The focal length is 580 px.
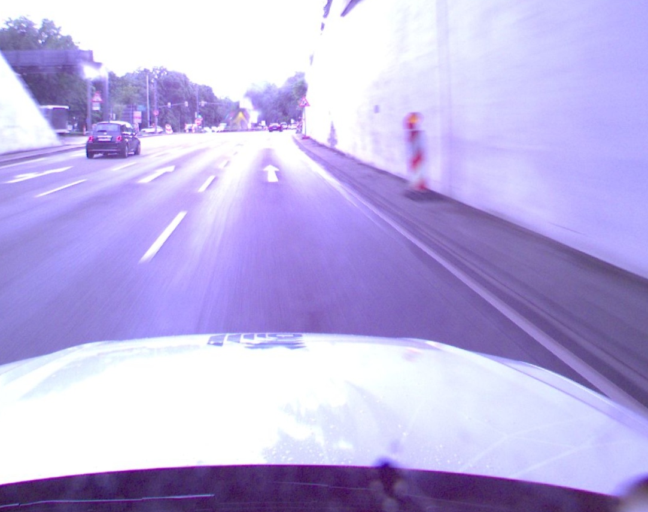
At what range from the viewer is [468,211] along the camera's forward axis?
8.77 metres

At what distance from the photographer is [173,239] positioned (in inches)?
280

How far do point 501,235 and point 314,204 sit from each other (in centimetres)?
392

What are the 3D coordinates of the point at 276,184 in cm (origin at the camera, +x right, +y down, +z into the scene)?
(-110, -154, 1298)

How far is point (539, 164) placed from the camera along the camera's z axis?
6990mm

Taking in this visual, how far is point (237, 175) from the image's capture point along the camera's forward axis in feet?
48.4

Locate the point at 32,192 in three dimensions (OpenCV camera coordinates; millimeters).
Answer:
(-5709, -1129, 10775)

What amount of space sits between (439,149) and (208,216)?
4.36m

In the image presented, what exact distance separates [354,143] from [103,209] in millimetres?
11445

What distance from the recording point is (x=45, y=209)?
911cm

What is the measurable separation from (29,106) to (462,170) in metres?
21.4

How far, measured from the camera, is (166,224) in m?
8.02

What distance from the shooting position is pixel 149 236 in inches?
283

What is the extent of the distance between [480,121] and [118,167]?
11.7m

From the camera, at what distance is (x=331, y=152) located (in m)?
22.7

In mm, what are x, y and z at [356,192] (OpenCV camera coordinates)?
(614, -1239, 11804)

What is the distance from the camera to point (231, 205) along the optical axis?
32.2ft
